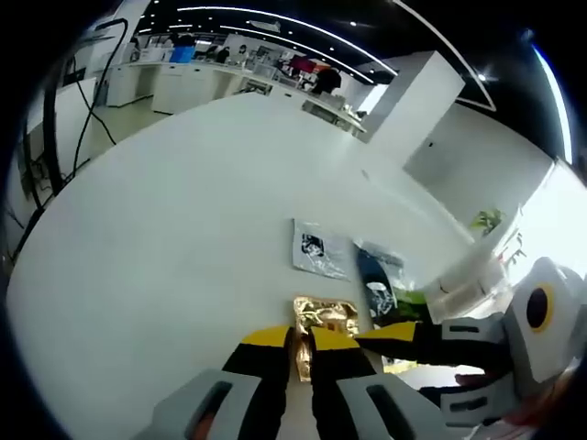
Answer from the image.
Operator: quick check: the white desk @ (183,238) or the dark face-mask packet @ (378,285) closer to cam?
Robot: the white desk
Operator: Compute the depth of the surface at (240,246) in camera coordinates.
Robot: 15.1 cm
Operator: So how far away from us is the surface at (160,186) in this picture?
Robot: 14.6 cm
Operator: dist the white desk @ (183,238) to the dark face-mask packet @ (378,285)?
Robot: 18.7 cm
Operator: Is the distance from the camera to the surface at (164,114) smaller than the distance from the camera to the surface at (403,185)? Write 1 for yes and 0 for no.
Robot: 0
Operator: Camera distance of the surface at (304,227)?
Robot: 20.1 cm
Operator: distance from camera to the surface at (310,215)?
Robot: 22.1 cm
